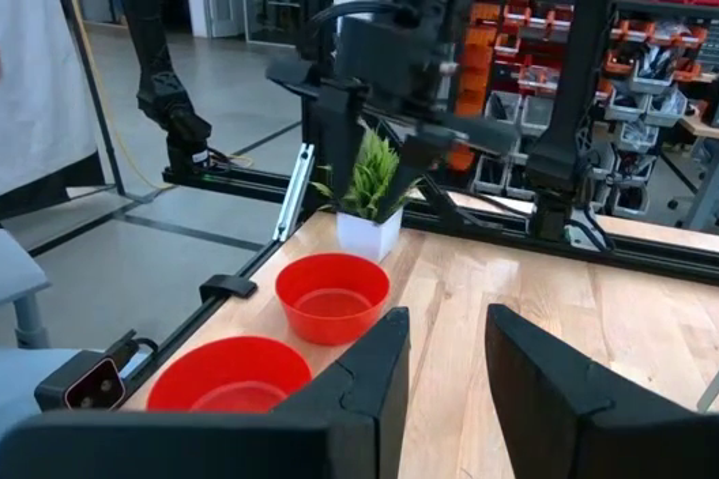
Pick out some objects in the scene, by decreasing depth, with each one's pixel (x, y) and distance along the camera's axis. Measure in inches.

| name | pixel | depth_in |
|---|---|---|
| clear plastic bin | [637, 208] | 85.0 |
| clear plastic bin | [614, 112] | 75.5 |
| clear plastic bin | [651, 135] | 75.3 |
| clear plastic bin | [665, 119] | 73.3 |
| clear plastic bin | [636, 83] | 71.6 |
| red bowl | [331, 298] | 20.2 |
| red bowl | [255, 374] | 15.2 |

